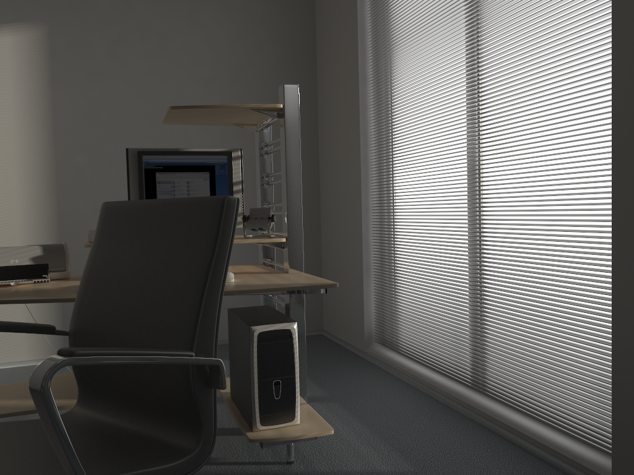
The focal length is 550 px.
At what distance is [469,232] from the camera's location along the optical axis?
8.83 feet

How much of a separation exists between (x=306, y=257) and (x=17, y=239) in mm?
2082

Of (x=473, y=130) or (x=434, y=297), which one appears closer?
(x=473, y=130)

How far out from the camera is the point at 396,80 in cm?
335

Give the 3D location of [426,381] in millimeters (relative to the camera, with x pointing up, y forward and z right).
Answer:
(-793, 3024, 602)

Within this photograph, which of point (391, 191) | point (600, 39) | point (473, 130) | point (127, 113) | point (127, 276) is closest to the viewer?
point (127, 276)

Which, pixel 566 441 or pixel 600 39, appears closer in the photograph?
pixel 600 39

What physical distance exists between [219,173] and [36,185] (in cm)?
190

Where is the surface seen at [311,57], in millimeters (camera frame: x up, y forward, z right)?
(1441, 4399, -42)

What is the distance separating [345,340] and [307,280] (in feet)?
6.67

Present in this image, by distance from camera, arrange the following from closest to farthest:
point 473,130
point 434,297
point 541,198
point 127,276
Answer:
point 127,276, point 541,198, point 473,130, point 434,297

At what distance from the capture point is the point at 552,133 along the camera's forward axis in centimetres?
232

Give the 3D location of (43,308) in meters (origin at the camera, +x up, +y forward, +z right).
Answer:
(-0.49, 3.80, -1.89)

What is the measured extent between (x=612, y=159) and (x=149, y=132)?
313cm

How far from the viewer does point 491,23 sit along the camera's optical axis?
2523 millimetres

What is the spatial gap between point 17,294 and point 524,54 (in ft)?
7.29

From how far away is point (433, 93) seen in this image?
9.80 feet

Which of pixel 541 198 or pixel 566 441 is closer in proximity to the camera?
pixel 566 441

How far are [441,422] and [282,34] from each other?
3.13 meters

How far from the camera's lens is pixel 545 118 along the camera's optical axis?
236 cm

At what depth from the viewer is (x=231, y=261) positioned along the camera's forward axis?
423 centimetres

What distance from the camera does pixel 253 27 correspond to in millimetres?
4229

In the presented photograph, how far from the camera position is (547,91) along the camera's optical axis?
2.34 metres
